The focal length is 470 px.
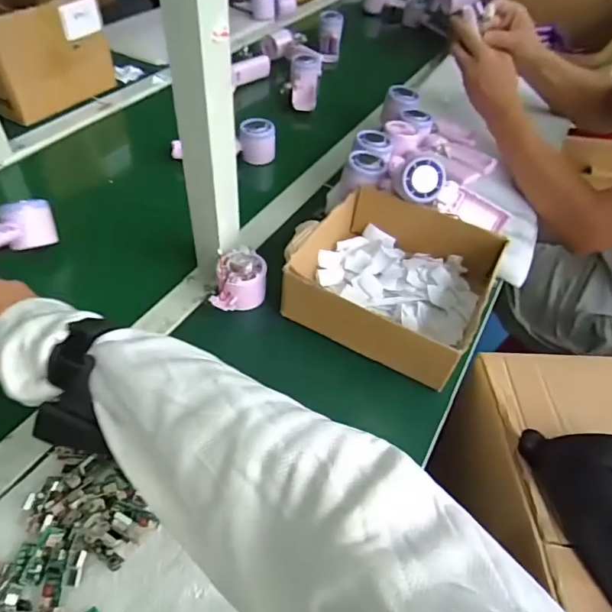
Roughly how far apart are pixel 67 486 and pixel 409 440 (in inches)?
13.21

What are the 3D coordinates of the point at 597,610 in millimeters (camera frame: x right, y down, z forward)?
(233, 243, 377)

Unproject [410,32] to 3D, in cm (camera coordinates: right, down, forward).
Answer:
(27.4, -71.8, 124.1)

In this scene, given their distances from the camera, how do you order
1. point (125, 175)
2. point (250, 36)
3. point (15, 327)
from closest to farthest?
point (15, 327), point (125, 175), point (250, 36)

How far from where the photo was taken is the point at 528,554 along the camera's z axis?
1.339 ft

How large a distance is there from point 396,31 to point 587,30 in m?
0.45

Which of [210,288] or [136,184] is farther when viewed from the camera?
[136,184]

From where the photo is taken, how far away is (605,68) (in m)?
0.90

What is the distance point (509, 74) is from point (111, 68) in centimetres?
69.8

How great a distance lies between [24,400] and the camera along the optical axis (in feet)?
1.06

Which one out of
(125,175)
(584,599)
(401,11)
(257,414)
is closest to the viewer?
(257,414)

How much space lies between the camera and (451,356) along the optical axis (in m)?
0.45

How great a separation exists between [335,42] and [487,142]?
1.711ft

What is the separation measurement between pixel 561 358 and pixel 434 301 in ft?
0.48

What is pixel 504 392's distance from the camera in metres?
0.50

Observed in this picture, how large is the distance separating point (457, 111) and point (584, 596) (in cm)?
75.2

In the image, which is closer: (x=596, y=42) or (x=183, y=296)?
(x=183, y=296)

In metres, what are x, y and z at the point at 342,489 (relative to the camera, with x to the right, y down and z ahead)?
(0.018, 0.090, 0.230)

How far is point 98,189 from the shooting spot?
3.127ft

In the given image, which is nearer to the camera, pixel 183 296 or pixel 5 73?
pixel 183 296

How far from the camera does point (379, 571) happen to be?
193 mm

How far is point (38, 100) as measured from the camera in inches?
30.67

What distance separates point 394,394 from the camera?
516 mm
